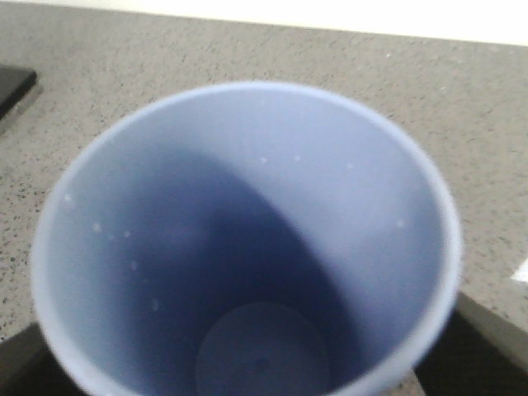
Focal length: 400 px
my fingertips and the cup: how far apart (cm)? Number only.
2.4
